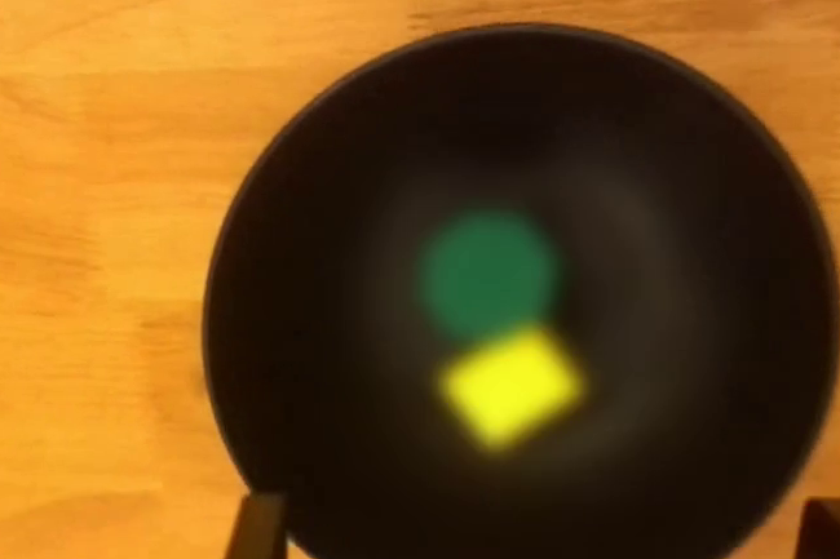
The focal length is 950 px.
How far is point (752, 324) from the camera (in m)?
0.278
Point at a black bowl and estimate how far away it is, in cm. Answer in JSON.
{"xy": [542, 120], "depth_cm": 28.3}
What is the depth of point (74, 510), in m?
0.383
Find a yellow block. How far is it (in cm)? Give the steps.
Pixel: (513, 385)
Edge pixels: (460, 417), (565, 352)
Size in the image = sqrt((565 - 460)^2 + (417 - 352)^2) = 123 px
Real size: about 4.3 cm
Distance = focal length * real size / size in the image = 950 * 4.3 / 123 = 33.2 cm
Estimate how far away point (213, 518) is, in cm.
37.3
